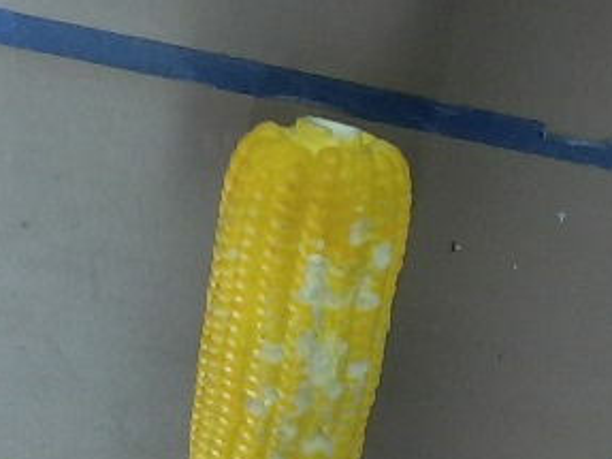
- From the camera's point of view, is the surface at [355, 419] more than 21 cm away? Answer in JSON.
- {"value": true}
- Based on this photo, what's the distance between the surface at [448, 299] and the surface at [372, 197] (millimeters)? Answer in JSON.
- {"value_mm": 69}
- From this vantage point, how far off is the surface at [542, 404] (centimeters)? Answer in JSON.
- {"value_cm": 32.2}
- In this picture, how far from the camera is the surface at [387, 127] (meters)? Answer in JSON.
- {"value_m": 0.291}
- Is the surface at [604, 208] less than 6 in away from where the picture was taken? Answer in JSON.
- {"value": false}
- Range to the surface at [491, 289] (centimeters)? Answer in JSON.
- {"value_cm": 30.9}
